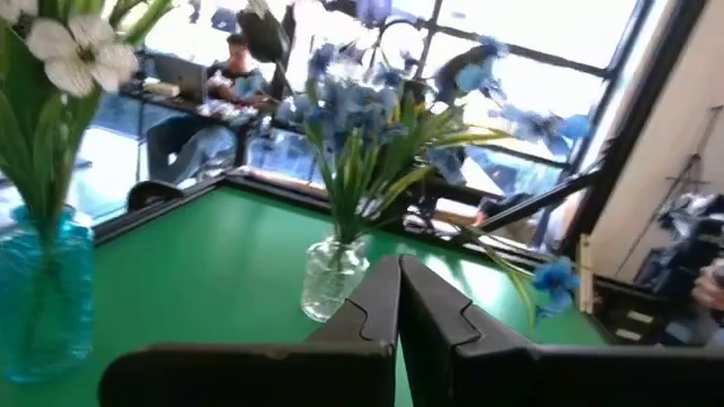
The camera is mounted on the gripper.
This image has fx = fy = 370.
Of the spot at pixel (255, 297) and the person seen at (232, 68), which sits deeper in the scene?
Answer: person seen at (232, 68)
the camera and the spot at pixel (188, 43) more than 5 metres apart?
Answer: nope
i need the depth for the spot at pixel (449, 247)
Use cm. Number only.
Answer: 76.2
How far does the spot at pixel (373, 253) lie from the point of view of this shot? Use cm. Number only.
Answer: 65.3
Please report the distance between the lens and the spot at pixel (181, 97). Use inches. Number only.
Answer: 83.3
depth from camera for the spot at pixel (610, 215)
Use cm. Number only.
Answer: 307.4
